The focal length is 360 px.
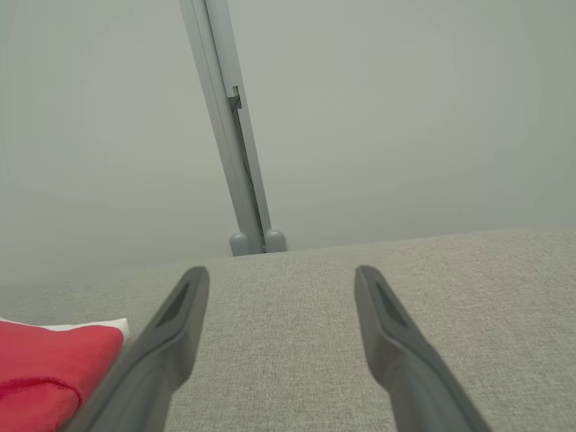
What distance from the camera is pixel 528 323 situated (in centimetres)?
23.3

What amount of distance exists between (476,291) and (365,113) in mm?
401

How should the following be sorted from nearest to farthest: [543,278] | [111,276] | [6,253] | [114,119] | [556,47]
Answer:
[543,278] < [111,276] < [556,47] < [114,119] < [6,253]

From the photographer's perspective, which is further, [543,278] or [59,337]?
[543,278]

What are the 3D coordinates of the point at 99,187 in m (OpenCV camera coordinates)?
(-0.368, -0.055, 0.697)

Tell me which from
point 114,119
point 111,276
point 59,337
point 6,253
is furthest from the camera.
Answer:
point 6,253

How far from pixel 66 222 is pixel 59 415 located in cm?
66.0

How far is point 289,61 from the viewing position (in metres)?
0.580

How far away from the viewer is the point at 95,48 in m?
0.590

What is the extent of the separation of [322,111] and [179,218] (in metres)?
0.342

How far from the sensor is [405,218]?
683 millimetres

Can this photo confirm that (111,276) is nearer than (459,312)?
No

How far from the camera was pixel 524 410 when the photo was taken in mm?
178

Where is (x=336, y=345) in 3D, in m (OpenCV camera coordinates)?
(0.032, 0.086, 0.235)

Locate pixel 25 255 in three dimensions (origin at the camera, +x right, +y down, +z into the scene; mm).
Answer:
(-590, 88, 781)

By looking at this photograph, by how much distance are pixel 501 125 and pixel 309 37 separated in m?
0.334

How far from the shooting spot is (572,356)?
205 mm

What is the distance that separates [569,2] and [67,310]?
2.414ft

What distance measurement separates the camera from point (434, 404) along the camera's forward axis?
0.064 m

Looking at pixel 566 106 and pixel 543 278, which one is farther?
pixel 566 106

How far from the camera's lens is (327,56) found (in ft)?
1.880

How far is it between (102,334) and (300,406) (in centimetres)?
14.2

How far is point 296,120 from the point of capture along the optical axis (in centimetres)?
61.9
